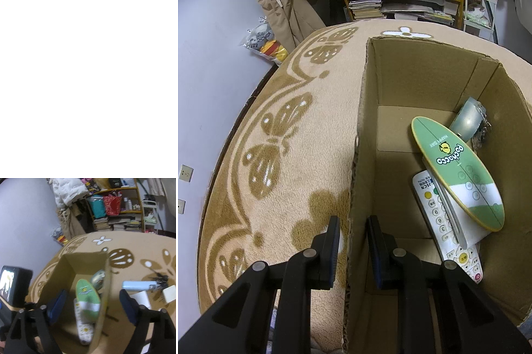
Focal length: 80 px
Prompt: How far away does the pale blue bar at pixel (137, 285) sit from the point where this was shot?
Response: 204mm

Prompt: At what distance from the camera does the white block at pixel (142, 298) appear?
Response: 175mm

Prompt: Between the pale blue bar at pixel (137, 285) and the white remote at pixel (85, 328), what's the distance?
Response: 188mm

